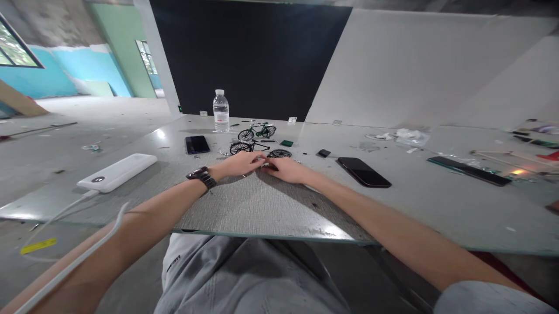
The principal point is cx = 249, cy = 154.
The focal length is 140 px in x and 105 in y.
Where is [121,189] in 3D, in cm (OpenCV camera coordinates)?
(-28.5, 10.4, 30.2)

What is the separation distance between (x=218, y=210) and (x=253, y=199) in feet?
0.25

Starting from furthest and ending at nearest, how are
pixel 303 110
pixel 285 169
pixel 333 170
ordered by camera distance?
pixel 303 110, pixel 333 170, pixel 285 169

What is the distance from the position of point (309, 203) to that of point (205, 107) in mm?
888

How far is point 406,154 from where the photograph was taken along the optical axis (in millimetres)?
549

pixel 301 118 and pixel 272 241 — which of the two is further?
pixel 301 118

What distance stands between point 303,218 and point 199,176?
0.23m

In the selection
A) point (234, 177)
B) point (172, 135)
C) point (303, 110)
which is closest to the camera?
point (234, 177)

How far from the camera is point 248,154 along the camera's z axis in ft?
1.12

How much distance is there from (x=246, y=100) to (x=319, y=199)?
2.621 ft

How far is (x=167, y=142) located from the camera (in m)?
0.52

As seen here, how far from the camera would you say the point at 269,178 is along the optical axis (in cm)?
35.7

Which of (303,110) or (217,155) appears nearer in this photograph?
(217,155)

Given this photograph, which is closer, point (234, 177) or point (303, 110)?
point (234, 177)

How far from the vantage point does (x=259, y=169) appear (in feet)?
1.27

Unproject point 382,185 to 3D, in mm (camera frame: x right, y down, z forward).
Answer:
(354, 109, 360)

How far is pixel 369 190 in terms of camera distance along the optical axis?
345 millimetres

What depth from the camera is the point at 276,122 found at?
85.3cm

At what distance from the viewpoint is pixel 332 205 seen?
293 mm

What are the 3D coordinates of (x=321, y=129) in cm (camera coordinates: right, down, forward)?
(41.4, -19.3, 77.2)

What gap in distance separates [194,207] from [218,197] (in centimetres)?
5.1

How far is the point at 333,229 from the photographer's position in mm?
246

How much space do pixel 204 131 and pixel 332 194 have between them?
0.57m
